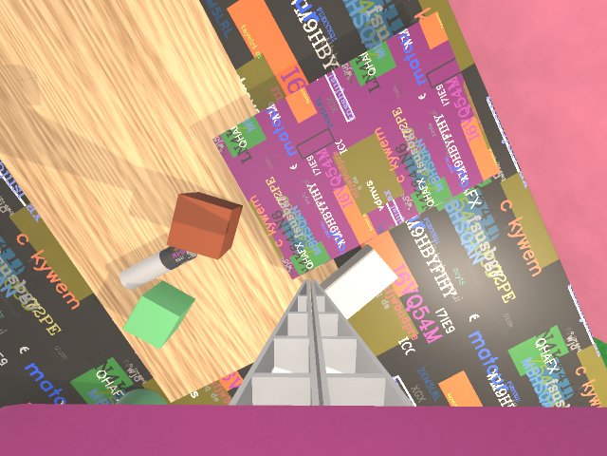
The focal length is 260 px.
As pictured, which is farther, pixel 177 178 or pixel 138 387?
pixel 138 387

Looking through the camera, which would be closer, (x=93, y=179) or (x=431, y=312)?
(x=93, y=179)

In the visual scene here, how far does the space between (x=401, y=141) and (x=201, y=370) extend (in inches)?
12.15

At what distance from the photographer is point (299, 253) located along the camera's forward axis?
0.242m

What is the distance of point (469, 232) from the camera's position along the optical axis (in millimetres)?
268

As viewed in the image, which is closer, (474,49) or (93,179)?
(93,179)

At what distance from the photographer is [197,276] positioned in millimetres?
269

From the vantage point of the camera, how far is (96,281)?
268 mm

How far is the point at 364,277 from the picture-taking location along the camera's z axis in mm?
248

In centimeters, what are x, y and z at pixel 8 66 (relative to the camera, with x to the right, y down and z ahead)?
(-26.3, -14.4, 23.4)

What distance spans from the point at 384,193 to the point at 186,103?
0.198 meters

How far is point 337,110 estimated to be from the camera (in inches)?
8.74

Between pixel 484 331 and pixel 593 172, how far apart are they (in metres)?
0.282

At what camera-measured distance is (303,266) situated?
0.801ft

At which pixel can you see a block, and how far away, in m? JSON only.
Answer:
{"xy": [358, 281], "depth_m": 0.248}

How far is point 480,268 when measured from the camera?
0.275m

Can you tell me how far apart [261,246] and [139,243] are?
121 millimetres

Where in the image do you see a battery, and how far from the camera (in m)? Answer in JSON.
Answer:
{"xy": [155, 267], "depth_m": 0.245}

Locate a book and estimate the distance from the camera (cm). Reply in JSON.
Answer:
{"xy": [360, 148], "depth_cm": 22.7}

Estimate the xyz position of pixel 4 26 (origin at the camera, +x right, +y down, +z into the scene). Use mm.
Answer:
(-260, -175, 229)
